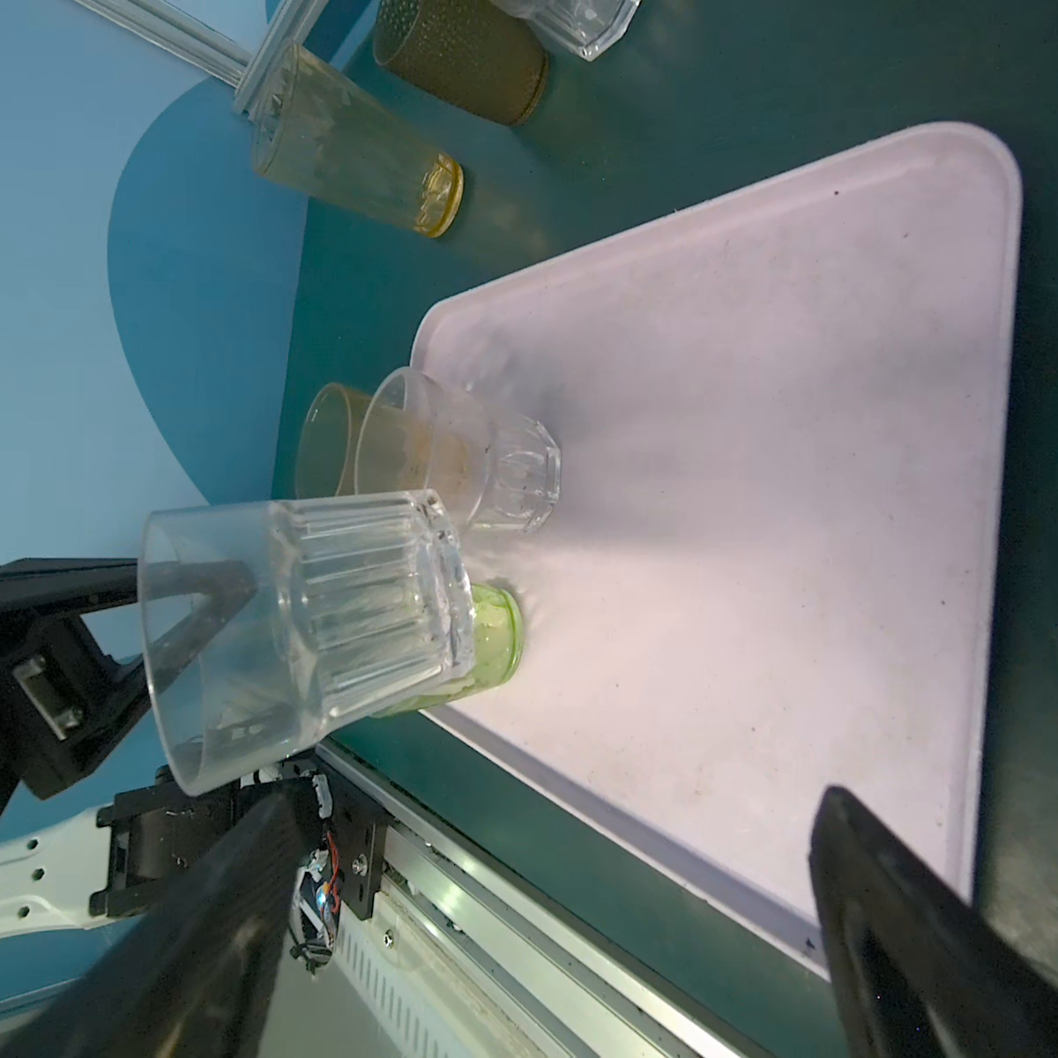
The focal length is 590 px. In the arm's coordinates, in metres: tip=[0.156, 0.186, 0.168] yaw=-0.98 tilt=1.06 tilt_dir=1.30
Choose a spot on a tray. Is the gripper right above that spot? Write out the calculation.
Tray: pixel (756, 361)
Spot straight below the gripper: (898, 730)
Offset right in the image ≈ -0.035 m
Offset up in the image ≈ 0.137 m
Image right, in the arm's axes = (cos(yaw), sin(yaw)) = (cos(-0.98), sin(-0.98)) = (0.557, -0.830)
Image up, in the arm's axes = (-sin(yaw), cos(yaw)) = (0.830, 0.557)
Move = offset right × image right + offset up × image up = -0.035 × (0.557, -0.830) + 0.137 × (0.830, 0.557) = (0.094, 0.105) m
Target = tip + move = (0.156, 0.186) + (0.094, 0.105) = (0.250, 0.291) m
Distance to move = √(0.094² + 0.105²) = 0.141 m
Lined up (within 0.02 m)? 0.141 ≥ 0.02, so no
